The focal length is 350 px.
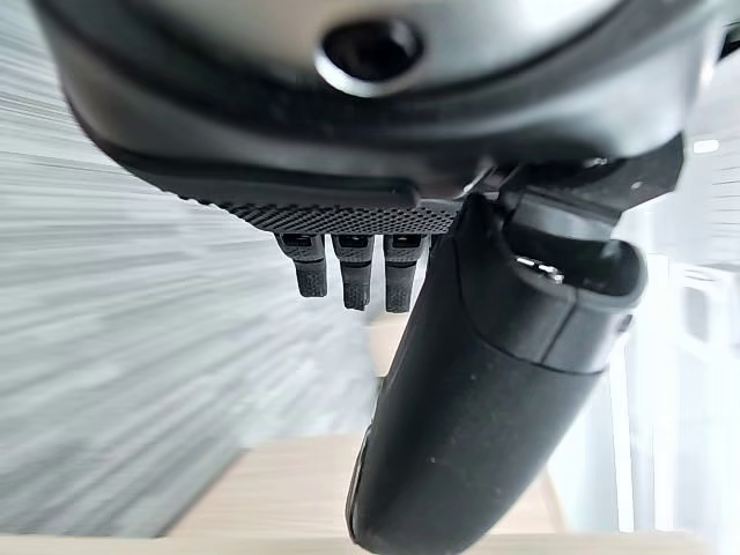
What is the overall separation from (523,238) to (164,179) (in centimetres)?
6.3

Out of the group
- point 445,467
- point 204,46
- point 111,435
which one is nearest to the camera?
point 204,46

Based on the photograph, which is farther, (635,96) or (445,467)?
(445,467)

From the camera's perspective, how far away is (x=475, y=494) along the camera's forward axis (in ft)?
0.225

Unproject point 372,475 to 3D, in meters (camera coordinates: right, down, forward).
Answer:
(-0.003, 0.040, 0.077)

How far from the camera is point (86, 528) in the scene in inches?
25.01

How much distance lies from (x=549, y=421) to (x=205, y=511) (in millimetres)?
912

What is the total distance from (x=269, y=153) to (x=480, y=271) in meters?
0.038

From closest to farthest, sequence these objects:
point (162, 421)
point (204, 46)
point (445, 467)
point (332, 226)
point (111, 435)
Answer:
point (204, 46) < point (445, 467) < point (332, 226) < point (111, 435) < point (162, 421)

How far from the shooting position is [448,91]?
0.154 feet

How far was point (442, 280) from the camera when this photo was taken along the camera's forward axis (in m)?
0.061

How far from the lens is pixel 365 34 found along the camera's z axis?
4.2 centimetres

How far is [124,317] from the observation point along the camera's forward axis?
2.631 ft

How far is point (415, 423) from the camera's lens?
0.066 metres

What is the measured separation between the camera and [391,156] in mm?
55

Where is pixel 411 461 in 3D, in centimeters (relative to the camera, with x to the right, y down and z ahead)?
(0.5, 3.3, 6.9)

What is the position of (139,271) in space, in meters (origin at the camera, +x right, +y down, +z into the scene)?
(-0.607, -0.047, 0.864)

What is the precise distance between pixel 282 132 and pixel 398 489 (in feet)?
0.227

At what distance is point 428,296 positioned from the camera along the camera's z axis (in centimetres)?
6.4

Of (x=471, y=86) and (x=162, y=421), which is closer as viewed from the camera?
(x=471, y=86)

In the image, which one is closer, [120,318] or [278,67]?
[278,67]

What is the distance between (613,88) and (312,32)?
38 millimetres

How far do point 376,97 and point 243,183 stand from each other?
0.092ft
